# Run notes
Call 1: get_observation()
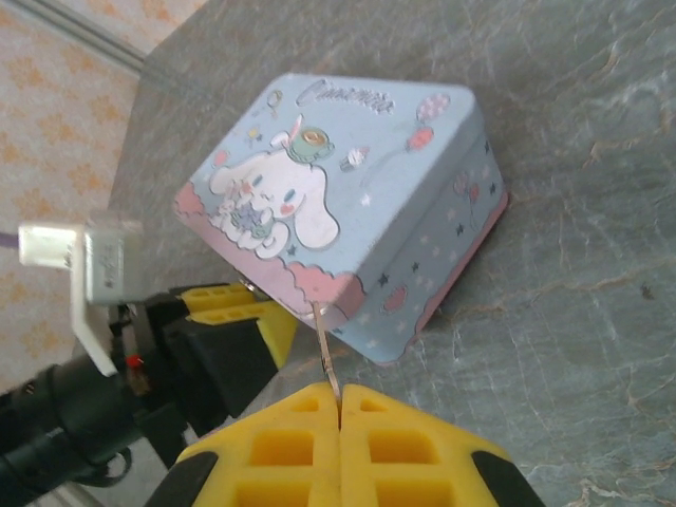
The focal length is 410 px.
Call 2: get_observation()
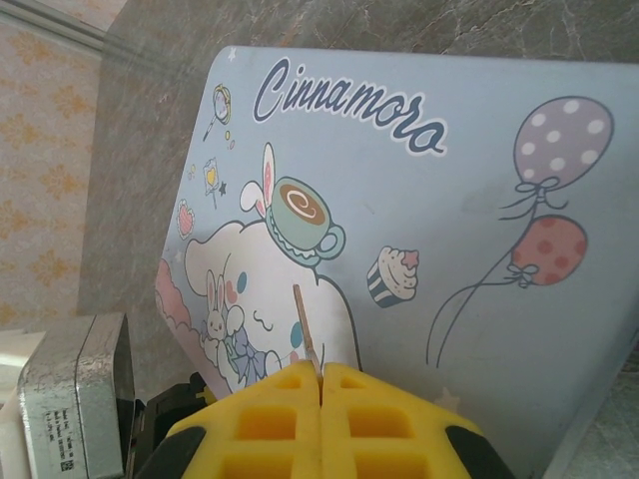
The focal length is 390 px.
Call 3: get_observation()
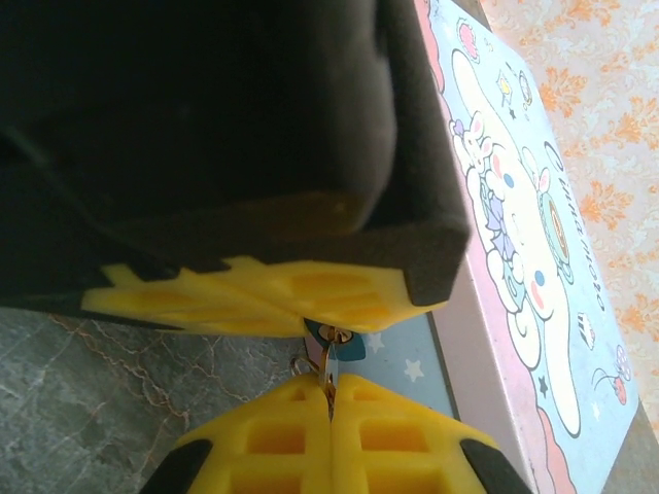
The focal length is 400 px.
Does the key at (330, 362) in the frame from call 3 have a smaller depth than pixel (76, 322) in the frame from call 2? Yes
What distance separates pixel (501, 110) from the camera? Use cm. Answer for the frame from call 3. 15.3 cm
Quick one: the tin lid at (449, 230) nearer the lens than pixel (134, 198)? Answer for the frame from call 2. Yes
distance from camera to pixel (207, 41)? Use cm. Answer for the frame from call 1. 59.8 cm
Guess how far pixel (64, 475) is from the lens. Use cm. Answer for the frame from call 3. 9.3 cm
